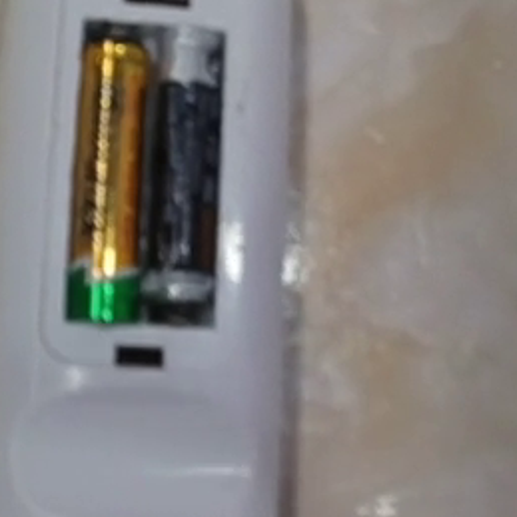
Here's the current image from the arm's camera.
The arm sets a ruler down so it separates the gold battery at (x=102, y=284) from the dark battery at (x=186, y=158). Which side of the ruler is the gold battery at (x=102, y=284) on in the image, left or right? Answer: Left.
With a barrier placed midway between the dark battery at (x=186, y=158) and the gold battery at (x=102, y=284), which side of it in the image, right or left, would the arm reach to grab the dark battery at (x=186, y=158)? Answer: Right.
